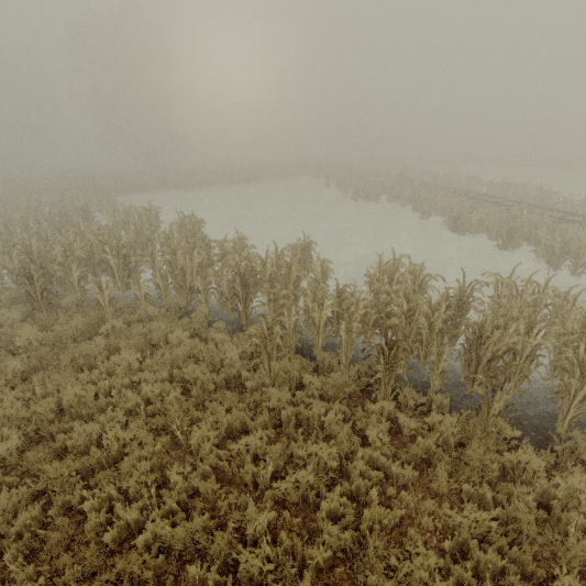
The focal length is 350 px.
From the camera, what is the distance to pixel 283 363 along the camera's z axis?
7195mm

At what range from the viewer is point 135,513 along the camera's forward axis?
4.46 metres

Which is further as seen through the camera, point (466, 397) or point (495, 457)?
point (466, 397)

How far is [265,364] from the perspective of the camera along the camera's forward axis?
7133 mm

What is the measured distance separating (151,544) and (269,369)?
3.57 m

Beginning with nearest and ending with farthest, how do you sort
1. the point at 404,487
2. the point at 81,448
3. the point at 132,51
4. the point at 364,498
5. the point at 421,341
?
the point at 364,498 < the point at 404,487 < the point at 81,448 < the point at 421,341 < the point at 132,51

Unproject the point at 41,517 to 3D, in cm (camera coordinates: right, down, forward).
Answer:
(-347, 310, 468)

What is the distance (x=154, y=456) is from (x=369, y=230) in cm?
1847

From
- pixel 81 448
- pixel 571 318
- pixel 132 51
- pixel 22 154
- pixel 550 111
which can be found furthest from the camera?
pixel 550 111

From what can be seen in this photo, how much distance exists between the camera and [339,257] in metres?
16.3

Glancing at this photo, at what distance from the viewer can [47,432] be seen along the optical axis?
6.09 meters

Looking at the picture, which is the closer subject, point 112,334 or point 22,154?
point 112,334

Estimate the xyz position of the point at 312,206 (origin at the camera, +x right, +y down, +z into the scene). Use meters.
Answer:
(1.58, -6.89, 28.63)

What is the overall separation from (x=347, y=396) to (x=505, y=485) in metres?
2.94

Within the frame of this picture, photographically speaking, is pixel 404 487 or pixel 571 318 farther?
pixel 571 318

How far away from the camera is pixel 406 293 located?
326 inches

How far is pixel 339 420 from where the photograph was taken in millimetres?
6353

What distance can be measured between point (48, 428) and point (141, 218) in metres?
13.3

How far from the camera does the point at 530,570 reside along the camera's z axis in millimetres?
3995
